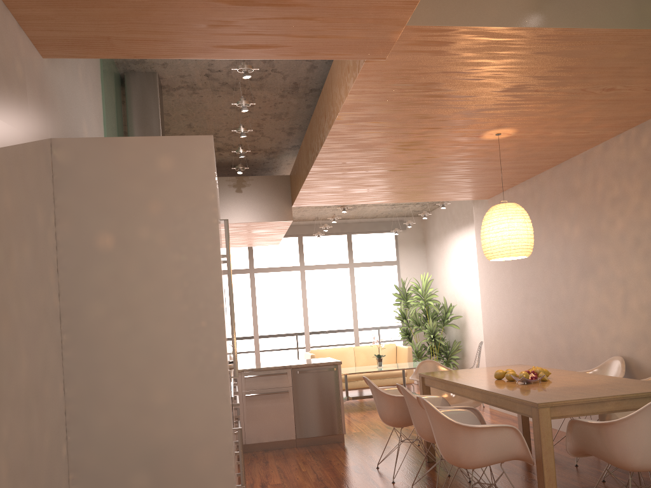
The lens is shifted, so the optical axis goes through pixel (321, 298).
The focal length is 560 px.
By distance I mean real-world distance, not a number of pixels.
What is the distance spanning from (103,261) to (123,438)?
803 millimetres

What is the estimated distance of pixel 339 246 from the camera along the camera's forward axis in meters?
11.5

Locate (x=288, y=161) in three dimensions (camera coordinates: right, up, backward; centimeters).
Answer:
(-41, 173, -708)

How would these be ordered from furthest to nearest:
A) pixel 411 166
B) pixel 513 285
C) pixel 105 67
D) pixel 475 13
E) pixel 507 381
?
pixel 513 285 > pixel 411 166 > pixel 507 381 > pixel 105 67 > pixel 475 13

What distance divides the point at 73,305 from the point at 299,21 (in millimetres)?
1574

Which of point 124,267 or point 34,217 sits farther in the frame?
point 124,267

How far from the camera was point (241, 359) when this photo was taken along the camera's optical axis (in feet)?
36.5

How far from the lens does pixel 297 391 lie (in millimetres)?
6141

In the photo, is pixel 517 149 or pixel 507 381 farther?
pixel 517 149

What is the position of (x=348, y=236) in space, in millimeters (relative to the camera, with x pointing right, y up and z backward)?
(564, 1275, -11572)

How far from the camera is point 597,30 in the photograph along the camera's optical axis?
2.96 metres

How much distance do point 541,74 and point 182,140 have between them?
2.28 m

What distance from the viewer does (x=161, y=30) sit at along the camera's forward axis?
7.64 feet

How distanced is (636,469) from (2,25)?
3.61 m

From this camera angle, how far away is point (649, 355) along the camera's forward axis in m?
4.68

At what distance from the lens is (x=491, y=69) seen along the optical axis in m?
3.35

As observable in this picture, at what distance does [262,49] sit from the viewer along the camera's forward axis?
256 centimetres

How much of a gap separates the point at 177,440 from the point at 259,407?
3557 mm

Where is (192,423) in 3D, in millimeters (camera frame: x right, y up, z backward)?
(-588, -572, -2567)

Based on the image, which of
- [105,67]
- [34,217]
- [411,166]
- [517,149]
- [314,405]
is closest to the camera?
[34,217]

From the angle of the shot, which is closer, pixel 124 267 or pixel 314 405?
pixel 124 267

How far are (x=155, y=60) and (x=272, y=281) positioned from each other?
285 inches

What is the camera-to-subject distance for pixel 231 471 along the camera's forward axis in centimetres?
258
